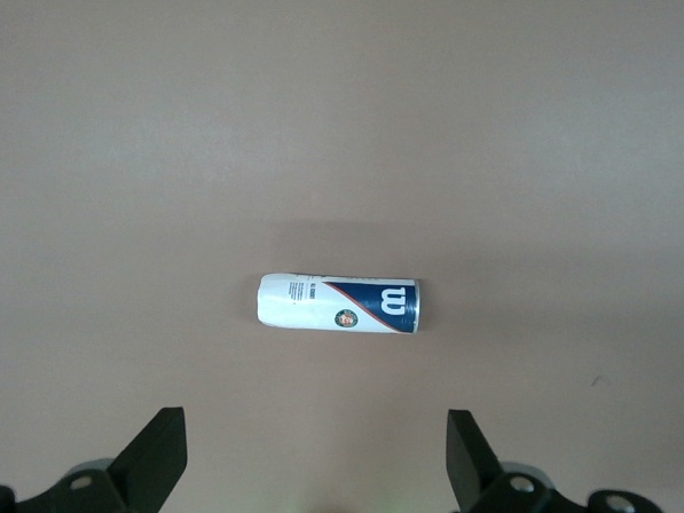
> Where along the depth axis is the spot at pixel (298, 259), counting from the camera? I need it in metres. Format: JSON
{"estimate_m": 0.64}
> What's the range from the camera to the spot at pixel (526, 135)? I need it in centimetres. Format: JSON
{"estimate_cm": 61}
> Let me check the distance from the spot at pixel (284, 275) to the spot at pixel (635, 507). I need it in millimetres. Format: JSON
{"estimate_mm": 529}
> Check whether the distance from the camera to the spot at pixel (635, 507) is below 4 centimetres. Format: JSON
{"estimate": false}
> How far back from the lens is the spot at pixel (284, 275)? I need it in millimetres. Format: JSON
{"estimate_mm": 602}
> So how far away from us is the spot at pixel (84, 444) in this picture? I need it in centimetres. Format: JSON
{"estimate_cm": 69}
